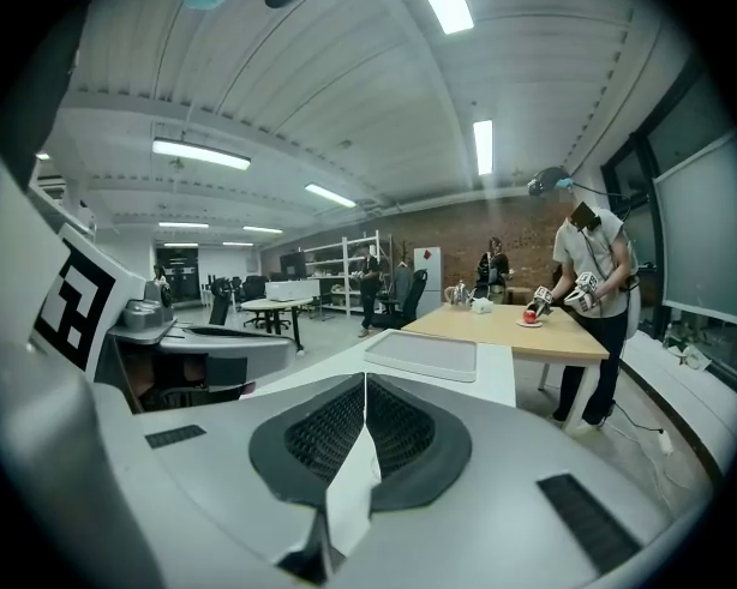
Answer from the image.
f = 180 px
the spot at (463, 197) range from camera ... 2.98 m
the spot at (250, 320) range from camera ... 3.77 m
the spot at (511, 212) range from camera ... 2.78 m
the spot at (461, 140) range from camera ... 1.66 m
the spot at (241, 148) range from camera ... 1.69 m
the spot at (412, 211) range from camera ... 3.88 m
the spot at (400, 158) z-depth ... 2.39 m
